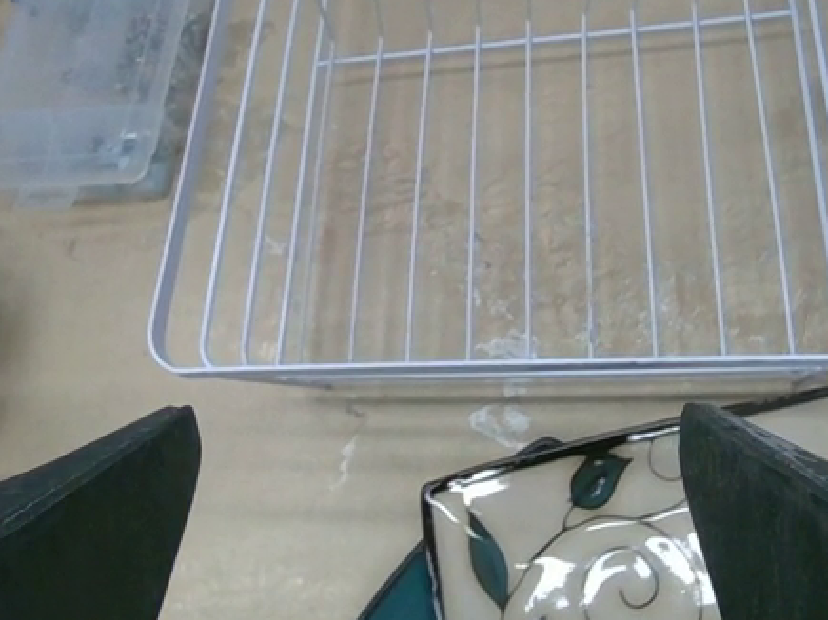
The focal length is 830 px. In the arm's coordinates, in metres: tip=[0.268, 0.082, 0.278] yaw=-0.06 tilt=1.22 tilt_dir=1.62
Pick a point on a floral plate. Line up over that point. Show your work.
Floral plate: pixel (562, 542)
Going straight down, the gripper lands at: (584, 534)
Gap right in the image ≈ -0.010 m
Gap up in the image ≈ -0.004 m
Image right, in the arm's axes = (cos(yaw), sin(yaw)) = (cos(-0.06), sin(-0.06)) = (0.998, -0.060)
Image up, in the arm's axes = (-sin(yaw), cos(yaw)) = (0.060, 0.998)
Move = gap right · image right + gap up · image up = -0.010 · (0.998, -0.060) + (-0.004) · (0.060, 0.998) = (-0.010, -0.003) m
Goal = tip + move = (0.268, 0.082) + (-0.010, -0.003) = (0.258, 0.079) m
Distance to move = √((-0.010)² + (-0.003)²) = 0.010 m
Lined up before moving (within 0.02 m)? 0.010 < 0.02, so yes
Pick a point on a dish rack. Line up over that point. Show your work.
Dish rack: pixel (551, 156)
Going straight down, the gripper lands at: (584, 534)
Gap right in the image ≈ -0.007 m
Gap up in the image ≈ 0.203 m
Image right, in the arm's axes = (cos(yaw), sin(yaw)) = (cos(-0.06), sin(-0.06)) = (0.998, -0.060)
Image up, in the arm's axes = (-sin(yaw), cos(yaw)) = (0.060, 0.998)
Move = gap right · image right + gap up · image up = -0.007 · (0.998, -0.060) + 0.203 · (0.060, 0.998) = (0.005, 0.203) m
Goal = tip + move = (0.268, 0.082) + (0.005, 0.203) = (0.273, 0.285) m
Distance to move = √(0.005² + 0.203²) = 0.203 m
Lined up before moving (within 0.02 m)? 0.203 ≥ 0.02, so no
